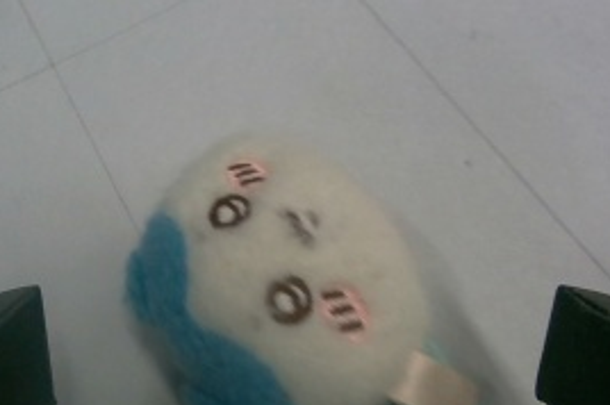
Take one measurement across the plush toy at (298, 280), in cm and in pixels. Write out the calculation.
True size ≈ 4.7 cm
Endpoints: (171, 344), (397, 231)
Size in the image = sqrt((397 - 171)^2 + (344 - 231)^2) = 253 px
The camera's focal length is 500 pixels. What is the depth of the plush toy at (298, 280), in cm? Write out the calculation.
Depth = focal length * true size / size in the image = 500 * 4.7 / 253 = 9.3 cm
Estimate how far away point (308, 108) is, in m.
0.138
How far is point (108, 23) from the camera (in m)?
0.155
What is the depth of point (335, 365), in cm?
8.5
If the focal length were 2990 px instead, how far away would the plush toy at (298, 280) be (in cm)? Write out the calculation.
Depth = focal length * true size / size in the image = 2990 * 4.7 / 253 = 55.5 cm
